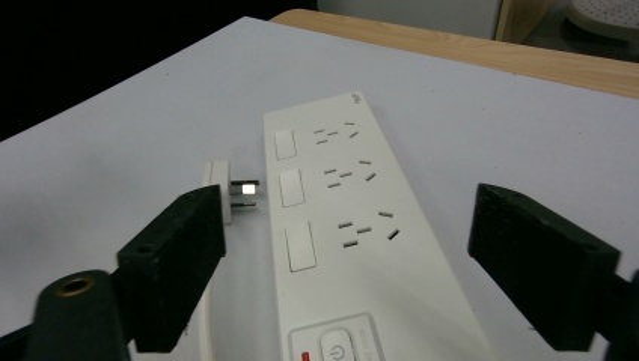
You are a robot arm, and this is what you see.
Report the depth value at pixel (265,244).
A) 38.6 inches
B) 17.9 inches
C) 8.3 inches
C
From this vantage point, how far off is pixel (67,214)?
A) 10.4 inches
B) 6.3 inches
A
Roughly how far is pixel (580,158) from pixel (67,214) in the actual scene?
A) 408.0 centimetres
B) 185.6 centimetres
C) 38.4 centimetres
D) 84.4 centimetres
C
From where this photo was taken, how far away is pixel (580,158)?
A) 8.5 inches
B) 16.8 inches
A
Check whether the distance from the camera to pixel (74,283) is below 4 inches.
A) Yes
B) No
A
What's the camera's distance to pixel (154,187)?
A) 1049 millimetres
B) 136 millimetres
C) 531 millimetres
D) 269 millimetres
D
